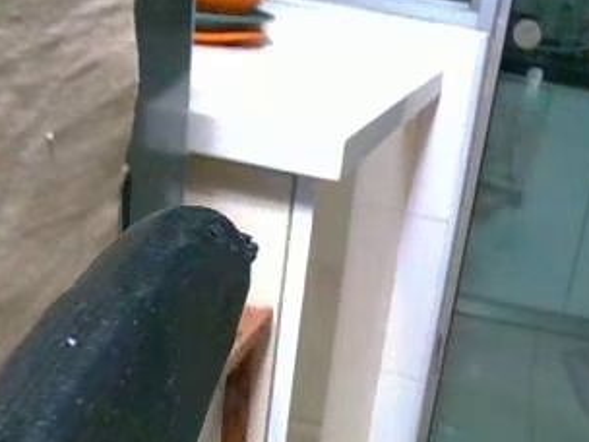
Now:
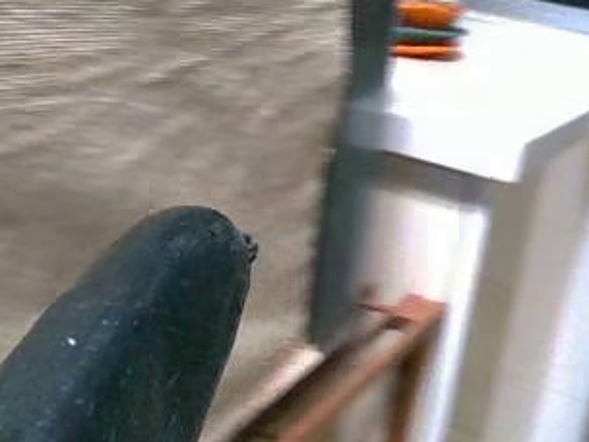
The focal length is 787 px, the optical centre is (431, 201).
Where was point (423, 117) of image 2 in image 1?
[233, 114]
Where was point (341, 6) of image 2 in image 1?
[125, 8]
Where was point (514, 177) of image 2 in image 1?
[340, 176]
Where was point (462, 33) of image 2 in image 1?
[266, 18]
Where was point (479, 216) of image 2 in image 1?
[303, 214]
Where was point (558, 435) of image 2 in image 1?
[396, 414]
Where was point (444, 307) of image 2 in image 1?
[272, 312]
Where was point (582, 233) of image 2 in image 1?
[402, 214]
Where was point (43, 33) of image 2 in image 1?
out of view
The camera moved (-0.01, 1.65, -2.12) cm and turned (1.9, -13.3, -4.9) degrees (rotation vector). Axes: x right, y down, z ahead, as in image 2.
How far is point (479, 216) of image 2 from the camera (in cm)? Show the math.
In image 1: (303, 214)
Lens distortion: small
Without the rotation = (303, 214) rotated by (-1.9, 13.3, 4.9) degrees = (485, 237)
Disparity in y = 237 − 216 = 21 px
Pixels from centre = 237 − 201 = 36 px
Depth = (focal length × move down − pixels from centre × move ahead) / disparity = (787 × 1.65 − 36 × (-2.12)) / 21 = (1298.55 − (-76.32)) / 21 = 1374.87 / 21 = 65.5 cm
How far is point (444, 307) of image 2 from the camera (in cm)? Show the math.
In image 1: (272, 312)
Lens distortion: small
Without the rotation = (272, 312) rotated by (-1.9, 13.3, 4.9) degrees = (446, 330)
Disparity in y = 330 − 307 = 23 px
Pixels from centre = 330 − 201 = 129 px
Depth = (focal length × move down − pixels from centre × move ahead) / disparity = (787 × 1.65 − 129 × (-2.12)) / 23 = (1298.55 − (-273.48)) / 23 = 1572.03 / 23 = 68.3 cm
